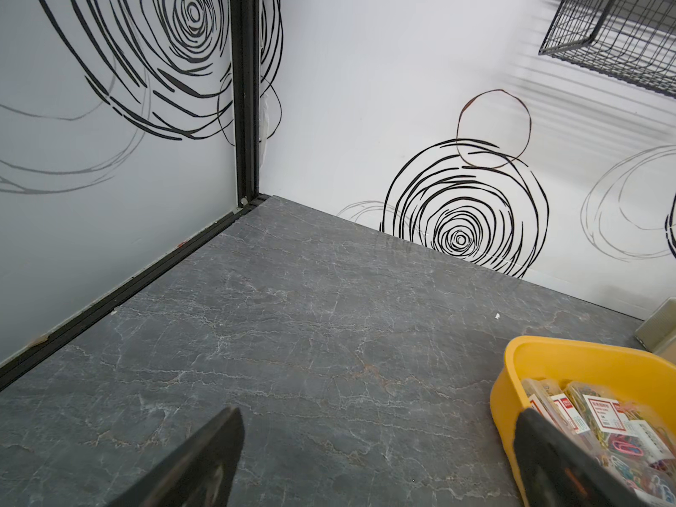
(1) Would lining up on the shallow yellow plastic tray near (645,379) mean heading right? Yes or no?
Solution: Yes.
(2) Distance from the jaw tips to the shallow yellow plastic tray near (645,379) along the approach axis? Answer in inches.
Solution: 7.0 inches.
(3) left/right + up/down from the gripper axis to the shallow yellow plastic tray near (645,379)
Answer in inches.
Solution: Right 12.6 inches, down 7.4 inches.
